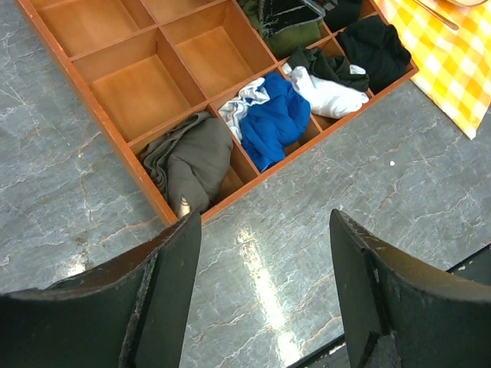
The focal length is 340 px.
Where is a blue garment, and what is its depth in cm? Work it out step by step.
Pixel: (274, 124)
Edge pixels: (248, 153), (294, 91)
Span in pixels = sqrt((294 - 248)^2 + (153 - 91)^2) = 77 px
Actual span: about 7.7 cm
Distance = focal length * actual span / span in pixels = 340 * 7.7 / 77 = 34.0 cm
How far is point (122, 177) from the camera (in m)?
0.313
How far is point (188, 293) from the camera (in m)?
0.124
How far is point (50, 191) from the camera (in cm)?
29.0
